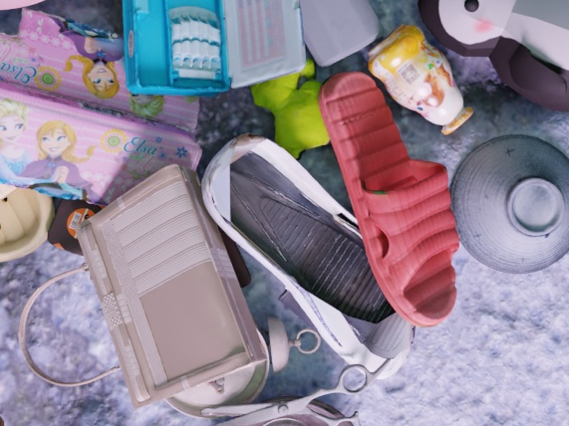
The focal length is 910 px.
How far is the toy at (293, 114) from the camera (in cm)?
86.9
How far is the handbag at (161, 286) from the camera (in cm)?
78.2
